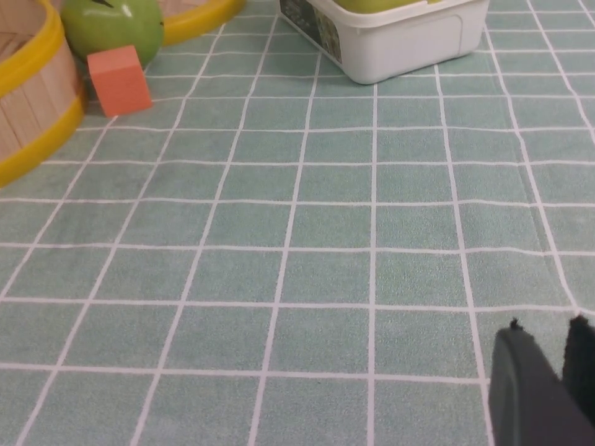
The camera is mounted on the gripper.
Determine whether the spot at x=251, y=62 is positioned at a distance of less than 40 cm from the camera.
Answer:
nope
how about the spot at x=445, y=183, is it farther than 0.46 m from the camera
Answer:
nope
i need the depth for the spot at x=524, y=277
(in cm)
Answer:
28 cm
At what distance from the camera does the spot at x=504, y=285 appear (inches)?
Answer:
11 in
